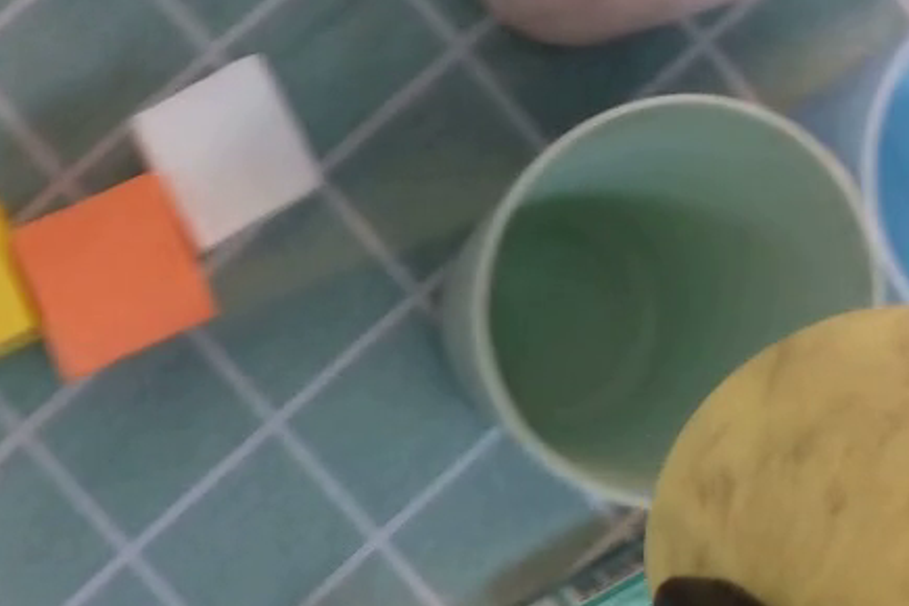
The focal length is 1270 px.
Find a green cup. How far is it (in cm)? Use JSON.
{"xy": [686, 228], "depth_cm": 29.2}
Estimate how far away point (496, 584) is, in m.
0.320
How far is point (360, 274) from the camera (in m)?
0.319
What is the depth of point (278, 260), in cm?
31.7
